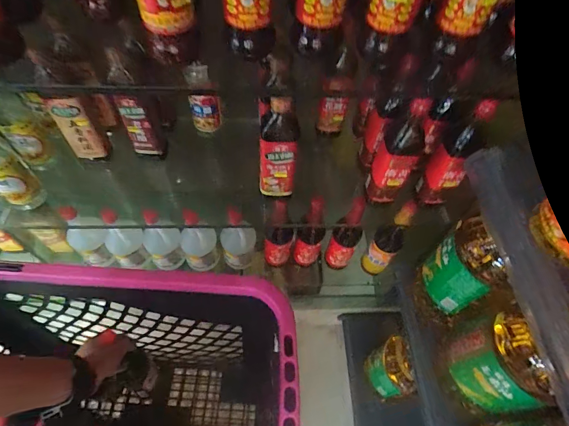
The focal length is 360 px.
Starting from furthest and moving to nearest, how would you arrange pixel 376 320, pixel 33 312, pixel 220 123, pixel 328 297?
pixel 376 320 > pixel 328 297 > pixel 220 123 > pixel 33 312

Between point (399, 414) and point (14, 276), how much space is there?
1094 mm

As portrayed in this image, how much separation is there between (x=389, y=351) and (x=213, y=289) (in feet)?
1.87

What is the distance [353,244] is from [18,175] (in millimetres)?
670

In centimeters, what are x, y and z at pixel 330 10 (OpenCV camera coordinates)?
(5.2, -22.9, 40.6)

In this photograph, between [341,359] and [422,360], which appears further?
[341,359]

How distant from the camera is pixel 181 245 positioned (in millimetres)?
879

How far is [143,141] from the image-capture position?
0.71 metres

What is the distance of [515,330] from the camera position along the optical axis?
50.2 centimetres

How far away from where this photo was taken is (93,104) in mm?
707

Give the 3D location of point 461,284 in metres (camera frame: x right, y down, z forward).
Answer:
(0.308, 0.124, 0.625)

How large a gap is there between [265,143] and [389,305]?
2.677 ft

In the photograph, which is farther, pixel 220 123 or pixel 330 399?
pixel 330 399

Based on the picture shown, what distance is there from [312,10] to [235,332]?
1.748ft

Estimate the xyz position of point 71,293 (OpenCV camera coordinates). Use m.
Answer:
(-0.335, 0.128, 0.568)

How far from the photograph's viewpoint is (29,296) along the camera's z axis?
58.3 centimetres

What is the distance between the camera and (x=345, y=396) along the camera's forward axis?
47.14 inches

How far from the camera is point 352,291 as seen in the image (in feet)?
3.38

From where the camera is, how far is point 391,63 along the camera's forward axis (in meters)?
0.65

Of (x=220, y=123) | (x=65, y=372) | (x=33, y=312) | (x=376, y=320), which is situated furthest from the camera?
(x=376, y=320)

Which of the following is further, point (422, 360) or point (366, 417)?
point (366, 417)

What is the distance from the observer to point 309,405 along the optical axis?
1.22 metres

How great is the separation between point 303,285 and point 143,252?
43.2 centimetres
